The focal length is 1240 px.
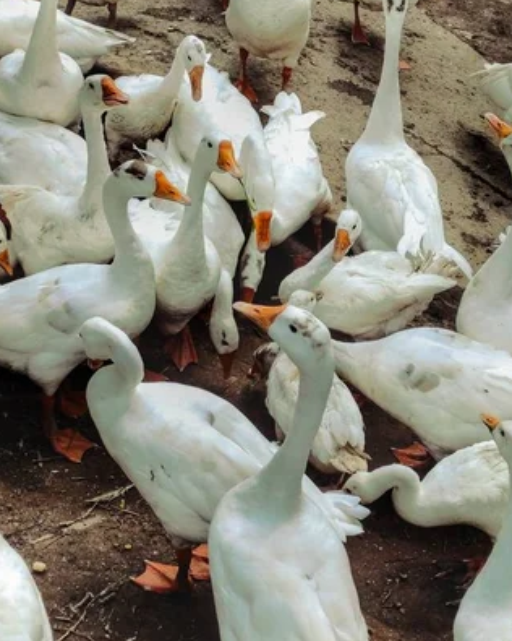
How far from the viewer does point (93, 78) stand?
6058 millimetres

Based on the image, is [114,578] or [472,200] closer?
[114,578]

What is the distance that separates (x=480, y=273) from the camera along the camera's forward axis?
19.5 ft

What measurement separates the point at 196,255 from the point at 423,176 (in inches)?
60.8

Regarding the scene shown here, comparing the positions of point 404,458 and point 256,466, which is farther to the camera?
point 404,458

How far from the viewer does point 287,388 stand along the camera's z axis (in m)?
5.37

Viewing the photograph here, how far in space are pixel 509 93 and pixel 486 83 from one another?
0.24 metres

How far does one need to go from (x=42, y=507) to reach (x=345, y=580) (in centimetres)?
153

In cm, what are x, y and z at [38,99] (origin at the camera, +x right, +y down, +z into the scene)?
(-117, -119, 671)

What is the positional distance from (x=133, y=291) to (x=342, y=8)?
4347 millimetres

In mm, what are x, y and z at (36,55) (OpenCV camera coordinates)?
(-1172, -1410, 6651)

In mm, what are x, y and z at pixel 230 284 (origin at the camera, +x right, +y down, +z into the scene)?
(-122, -173, 6034)

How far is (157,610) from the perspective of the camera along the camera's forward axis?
4.87m

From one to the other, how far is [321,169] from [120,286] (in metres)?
1.93

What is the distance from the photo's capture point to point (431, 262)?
19.8 ft

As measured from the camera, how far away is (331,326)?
600cm

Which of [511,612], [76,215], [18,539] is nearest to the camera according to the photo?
[511,612]

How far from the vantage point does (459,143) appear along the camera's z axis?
789 cm

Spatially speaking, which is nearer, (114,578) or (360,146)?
(114,578)

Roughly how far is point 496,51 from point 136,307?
469 cm

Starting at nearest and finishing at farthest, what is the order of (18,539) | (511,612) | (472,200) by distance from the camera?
(511,612) < (18,539) < (472,200)

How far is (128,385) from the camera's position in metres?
4.77

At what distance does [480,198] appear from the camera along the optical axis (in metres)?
7.47
